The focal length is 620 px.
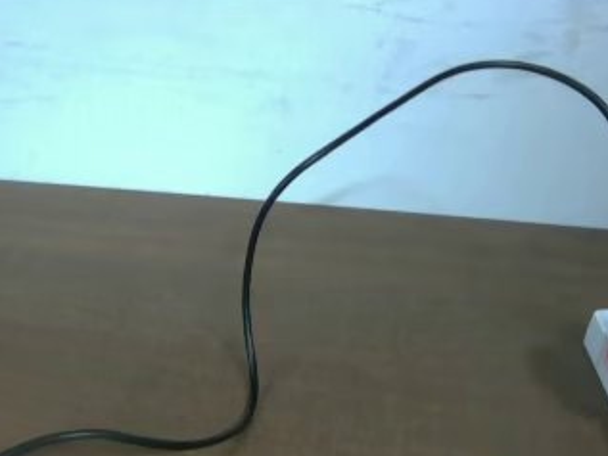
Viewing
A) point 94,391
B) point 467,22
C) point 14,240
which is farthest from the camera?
point 467,22

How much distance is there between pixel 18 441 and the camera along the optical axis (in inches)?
12.20

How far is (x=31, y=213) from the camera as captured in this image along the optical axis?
580 millimetres

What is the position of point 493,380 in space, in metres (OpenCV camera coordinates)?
(0.114, 0.095, 0.408)

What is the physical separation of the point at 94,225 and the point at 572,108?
0.433 meters

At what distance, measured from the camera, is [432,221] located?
627mm

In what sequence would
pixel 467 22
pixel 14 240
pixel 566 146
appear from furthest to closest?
pixel 566 146, pixel 467 22, pixel 14 240

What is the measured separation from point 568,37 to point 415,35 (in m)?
0.120

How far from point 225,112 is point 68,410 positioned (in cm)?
35.5

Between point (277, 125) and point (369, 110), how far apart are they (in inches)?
3.36

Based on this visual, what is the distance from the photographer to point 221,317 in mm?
444

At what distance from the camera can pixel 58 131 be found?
0.628 m

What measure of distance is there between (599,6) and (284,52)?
250 millimetres

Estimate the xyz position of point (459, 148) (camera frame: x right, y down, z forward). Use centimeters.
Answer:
(13.7, -7.2, 61.5)

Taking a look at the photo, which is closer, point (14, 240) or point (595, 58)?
point (14, 240)

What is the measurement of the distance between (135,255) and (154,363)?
153mm

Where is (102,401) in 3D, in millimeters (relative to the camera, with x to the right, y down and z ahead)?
(-118, 103, 349)

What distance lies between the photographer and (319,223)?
0.605 m

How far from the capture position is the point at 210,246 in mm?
543

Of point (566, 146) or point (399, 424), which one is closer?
point (399, 424)

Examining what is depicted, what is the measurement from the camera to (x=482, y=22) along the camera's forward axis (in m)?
0.569

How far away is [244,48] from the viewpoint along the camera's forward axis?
0.586 meters

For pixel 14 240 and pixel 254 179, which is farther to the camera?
pixel 254 179
